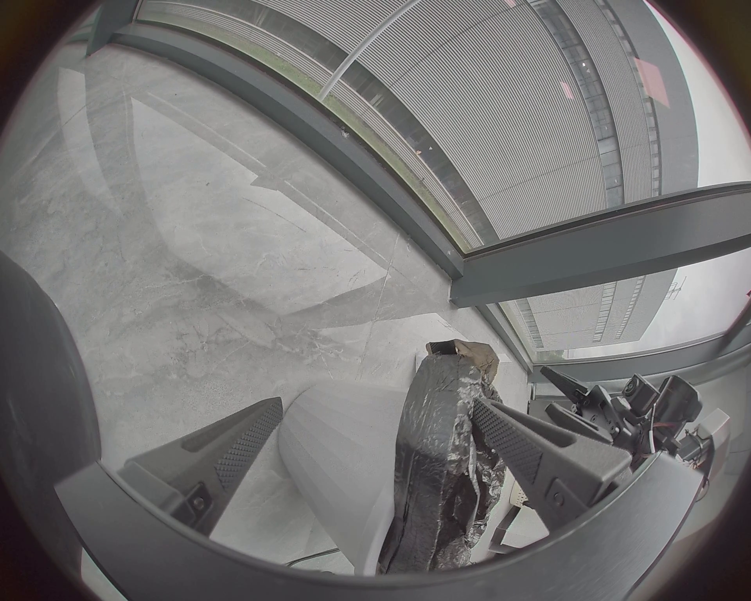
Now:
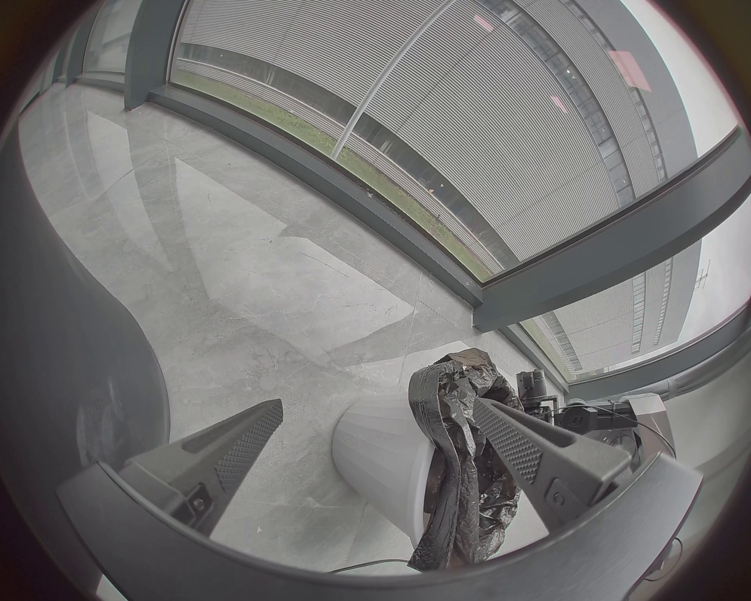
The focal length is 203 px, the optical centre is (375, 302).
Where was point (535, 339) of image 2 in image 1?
[509, 318]
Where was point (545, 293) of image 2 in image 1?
[534, 276]
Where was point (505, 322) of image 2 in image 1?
[484, 300]
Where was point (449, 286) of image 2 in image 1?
[428, 253]
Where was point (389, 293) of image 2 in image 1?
[356, 255]
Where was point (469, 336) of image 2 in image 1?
[444, 311]
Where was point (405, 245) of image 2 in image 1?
[382, 199]
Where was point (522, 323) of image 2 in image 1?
[501, 303]
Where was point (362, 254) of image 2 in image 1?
[327, 205]
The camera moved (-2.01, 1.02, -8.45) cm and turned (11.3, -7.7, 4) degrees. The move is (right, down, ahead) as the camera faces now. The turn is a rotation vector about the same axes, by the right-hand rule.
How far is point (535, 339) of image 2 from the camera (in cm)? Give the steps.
Match in image 1: (509, 318)
Lens distortion: too large to triangulate
Estimated depth ≈ 86.1 cm
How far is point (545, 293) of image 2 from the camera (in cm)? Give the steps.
Match in image 1: (534, 276)
Lens distortion: too large to triangulate
Estimated depth ≈ 47.5 cm
